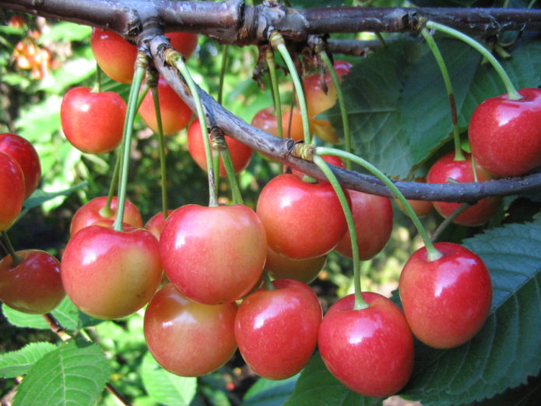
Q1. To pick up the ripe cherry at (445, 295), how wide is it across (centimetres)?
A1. ~2.2 cm

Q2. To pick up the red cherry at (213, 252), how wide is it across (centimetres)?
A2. ~2.5 cm

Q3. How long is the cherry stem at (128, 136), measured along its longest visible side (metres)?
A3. ~0.047 m

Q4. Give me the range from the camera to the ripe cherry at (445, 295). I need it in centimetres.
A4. ~17.8 cm

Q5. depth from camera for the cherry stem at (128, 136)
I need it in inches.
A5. ~7.6 in

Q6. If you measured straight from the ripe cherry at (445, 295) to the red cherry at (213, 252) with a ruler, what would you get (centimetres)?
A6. ~5.6 cm

